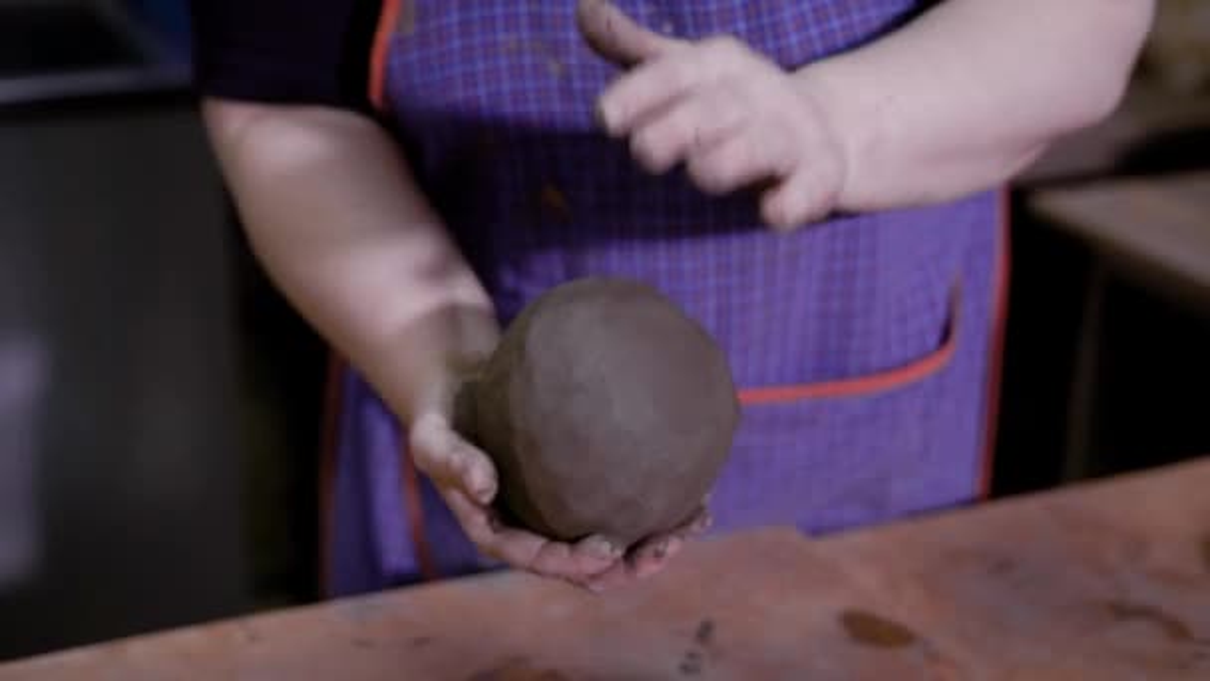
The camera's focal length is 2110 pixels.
depth of the brown clay lump at pixel <604, 413> (m): 1.22
the brown clay lump at pixel <604, 413> physical width (m): 0.16
